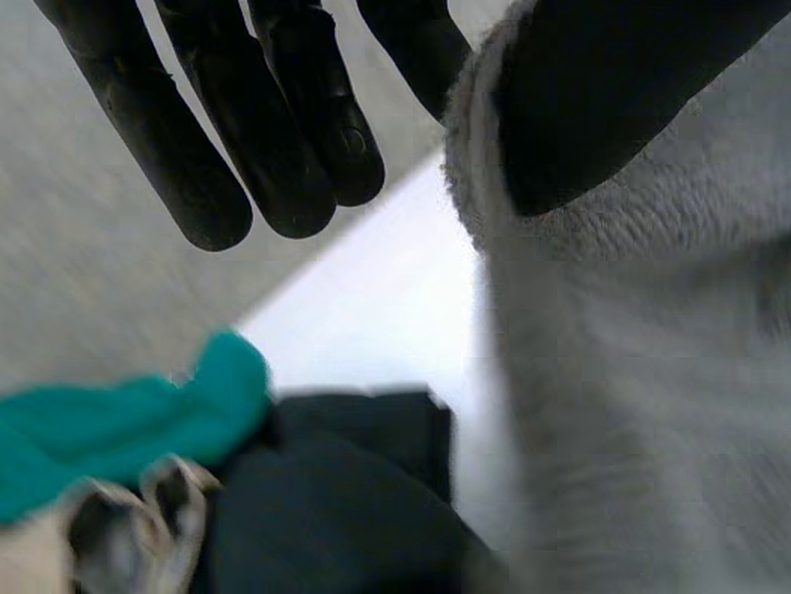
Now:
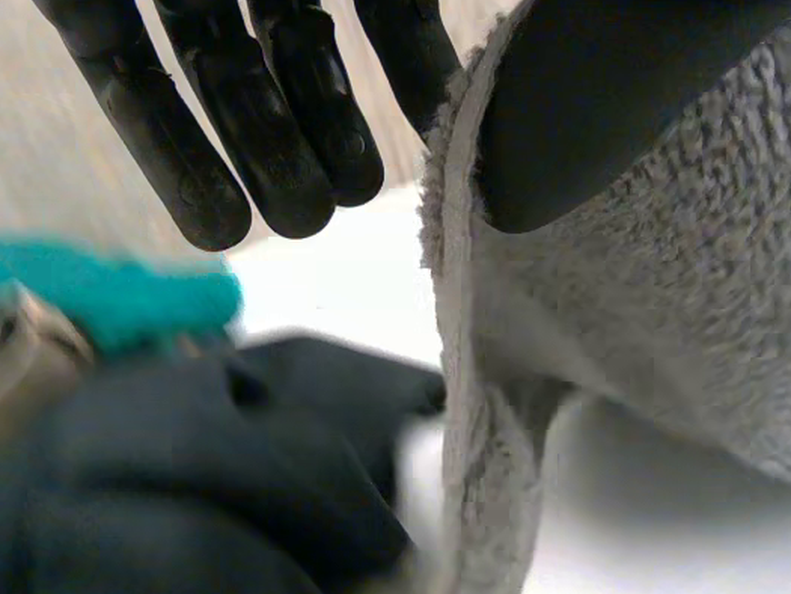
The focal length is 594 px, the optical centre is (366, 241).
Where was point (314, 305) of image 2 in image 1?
[333, 354]
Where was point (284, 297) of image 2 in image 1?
[300, 355]
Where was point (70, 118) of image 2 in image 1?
[31, 254]
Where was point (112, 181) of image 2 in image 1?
[93, 299]
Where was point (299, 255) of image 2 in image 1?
[296, 306]
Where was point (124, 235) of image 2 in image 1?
[122, 346]
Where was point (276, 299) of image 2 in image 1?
[293, 359]
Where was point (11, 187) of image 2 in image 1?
out of view
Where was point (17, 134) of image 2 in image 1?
out of view
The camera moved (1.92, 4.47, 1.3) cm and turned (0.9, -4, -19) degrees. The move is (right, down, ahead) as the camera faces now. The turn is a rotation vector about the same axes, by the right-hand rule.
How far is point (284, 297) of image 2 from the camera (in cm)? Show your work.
Same point in image 1: (300, 355)
Lens distortion: small
Corrected for the turn = (300, 355) rotated by (-0.9, 4, 19) degrees = (306, 343)
Shift in y = 343 - 297 = 46 px
Pixels from centre = 343 - 241 = 102 px
Depth = (focal length · move down - pixels from centre · move ahead) / shift = (594 · 4.47 - 102 · 1.3) / 46 = (2655.18 - 132.6) / 46 = 2522.58 / 46 = 54.8 cm
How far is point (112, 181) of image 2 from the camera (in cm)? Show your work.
Same point in image 1: (93, 299)
Lens distortion: small
Corrected for the turn = (93, 299) rotated by (-0.9, 4, 19) degrees = (136, 224)
Shift in y = 224 - 181 = 43 px
Pixels from centre = 224 - 241 = -17 px
Depth = (focal length · move down - pixels from centre · move ahead) / shift = (594 · 4.47 - (-17) · 1.3) / 43 = (2655.18 - (-22.1)) / 43 = 2677.28 / 43 = 62.3 cm
